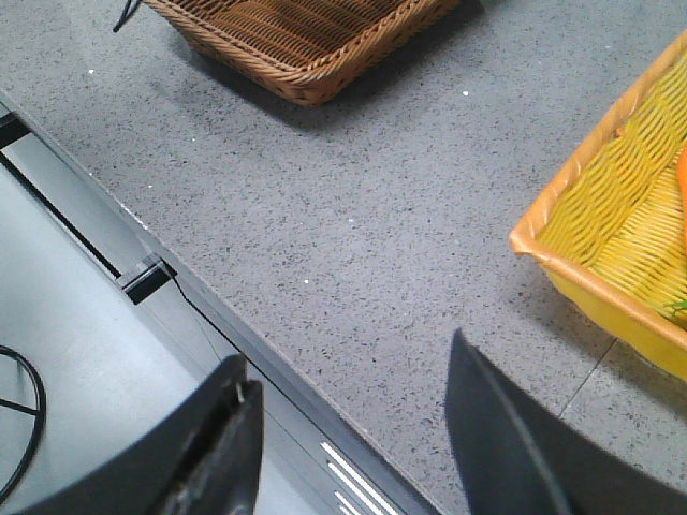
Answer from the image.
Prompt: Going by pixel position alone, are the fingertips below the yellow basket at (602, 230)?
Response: Yes.

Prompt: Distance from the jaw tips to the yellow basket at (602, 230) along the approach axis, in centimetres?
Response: 23.8 cm.

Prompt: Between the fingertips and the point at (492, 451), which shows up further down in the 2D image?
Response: The point at (492, 451).

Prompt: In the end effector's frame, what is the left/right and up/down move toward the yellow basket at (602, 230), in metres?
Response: 0.169 m right, then 0.044 m down.

